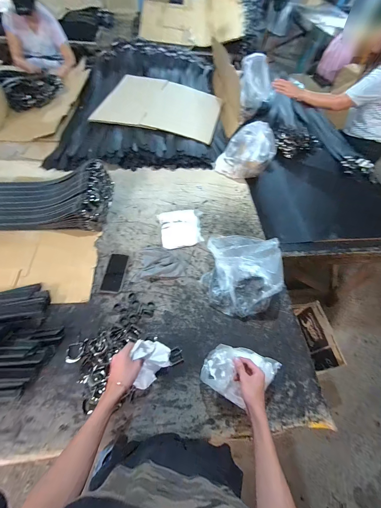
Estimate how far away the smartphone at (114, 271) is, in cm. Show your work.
Edge pixels: (120, 254), (108, 293)
True span across the view ≈ 15.3 cm
Span in pixels = √((120 - 108)² + (293 - 254)²) = 41 px
Focal length ≈ 230 px
Distance from the camera = focal length · true span / span in pixels = 230 · 15.3 / 41 = 85.8 cm
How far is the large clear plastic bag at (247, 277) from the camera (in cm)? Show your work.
Edge pixels: (201, 280), (283, 280)
True span across the view ≈ 30.2 cm
Span in pixels = 283 - 201 = 82 px
Distance from the camera = focal length · true span / span in pixels = 230 · 30.2 / 82 = 84.7 cm
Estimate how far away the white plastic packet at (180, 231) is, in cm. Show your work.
Edge pixels: (160, 233), (200, 226)
True span across the view ≈ 17.1 cm
Span in pixels = √((200 - 160)² + (233 - 226)²) = 41 px
Distance from the camera = focal length · true span / span in pixels = 230 · 17.1 / 41 = 95.9 cm
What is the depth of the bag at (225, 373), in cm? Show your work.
Edge pixels: (210, 352), (266, 389)
True span across the view ≈ 19.1 cm
Span in pixels = √((266 - 210)² + (389 - 352)²) = 67 px
Distance from the camera = focal length · true span / span in pixels = 230 · 19.1 / 67 = 65.6 cm
